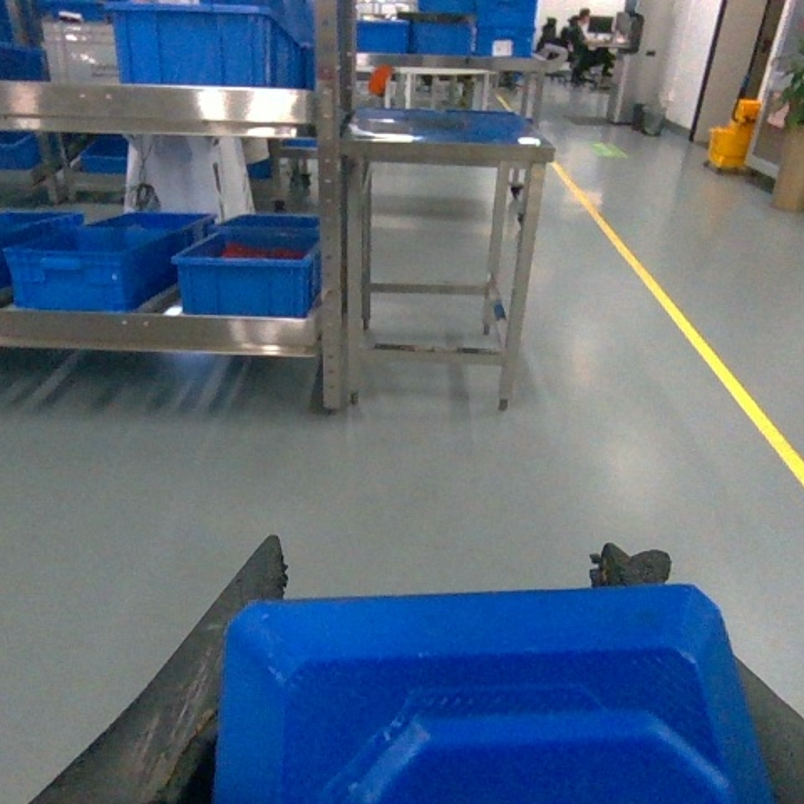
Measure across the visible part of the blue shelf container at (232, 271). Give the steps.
Actual size ≈ 35.3 cm
Edge pixels: (177, 269), (315, 274)
Size in pixels = √((315 - 177)² + (274 - 269)²) = 138 px
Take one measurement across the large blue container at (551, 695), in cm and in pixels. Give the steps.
Actual size ≈ 4.8 cm
Edge pixels: (223, 695), (742, 695)
Size in pixels = 742 - 223 = 519 px
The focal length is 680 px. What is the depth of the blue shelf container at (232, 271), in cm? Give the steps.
Depth = focal length · actual size / size in pixels = 680 · 35.3 / 138 = 173.9 cm
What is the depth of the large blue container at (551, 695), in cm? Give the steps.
Depth = focal length · actual size / size in pixels = 680 · 4.8 / 519 = 6.3 cm
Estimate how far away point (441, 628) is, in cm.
6.2
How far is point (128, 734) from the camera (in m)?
0.06
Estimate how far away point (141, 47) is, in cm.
145.9
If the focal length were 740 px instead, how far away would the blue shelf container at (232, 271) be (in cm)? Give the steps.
Depth = focal length · actual size / size in pixels = 740 · 35.3 / 138 = 189.3 cm
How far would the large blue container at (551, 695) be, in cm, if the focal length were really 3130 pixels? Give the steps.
Depth = focal length · actual size / size in pixels = 3130 · 4.8 / 519 = 28.9 cm
